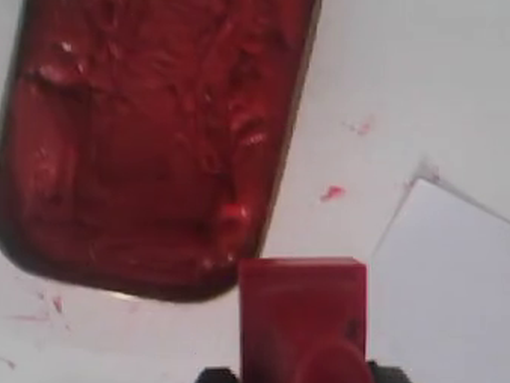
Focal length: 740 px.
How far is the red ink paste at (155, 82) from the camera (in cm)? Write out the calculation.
Real span ≈ 8.4 cm
Edges: (18, 56), (291, 109)
Span in the image = √((291 − 18)² + (109 − 56)²) = 278 px
Depth = focal length × real span ÷ span in the image = 740 × 8.4 ÷ 278 = 22.4 cm
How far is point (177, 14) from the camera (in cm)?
22.8
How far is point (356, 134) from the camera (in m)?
0.248
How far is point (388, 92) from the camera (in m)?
0.247
